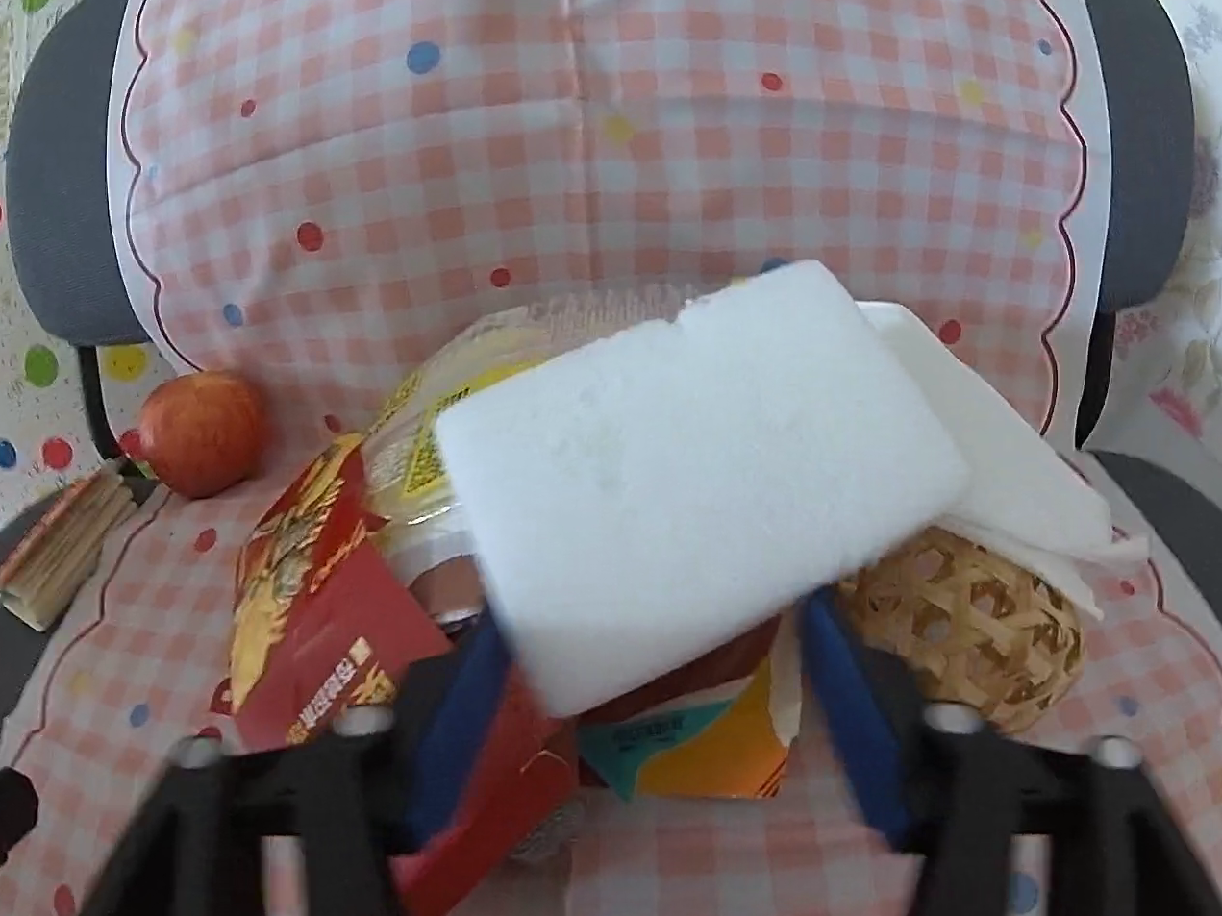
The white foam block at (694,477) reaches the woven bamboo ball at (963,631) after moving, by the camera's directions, 6.8 cm to the right, 3.8 cm down and 1.6 cm forward.
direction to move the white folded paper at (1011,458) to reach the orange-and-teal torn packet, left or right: left
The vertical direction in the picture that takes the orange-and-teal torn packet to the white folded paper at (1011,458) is up.
